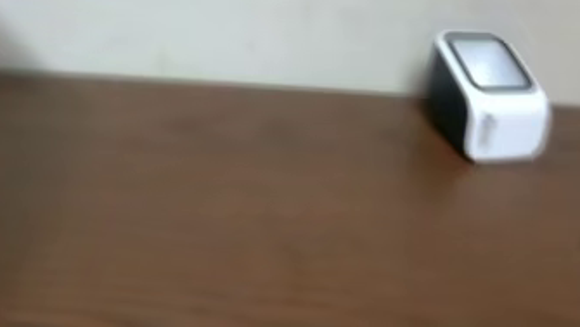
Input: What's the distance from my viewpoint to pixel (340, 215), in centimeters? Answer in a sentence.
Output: Measured from the camera, pixel (340, 215) is 42.7 cm away.
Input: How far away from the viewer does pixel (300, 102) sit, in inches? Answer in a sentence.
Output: In camera coordinates, pixel (300, 102) has a depth of 23.4 in.
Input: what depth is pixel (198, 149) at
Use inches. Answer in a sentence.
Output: Looking through the camera, pixel (198, 149) is about 19.4 in away.
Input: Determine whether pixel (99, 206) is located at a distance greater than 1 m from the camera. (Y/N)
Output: N.
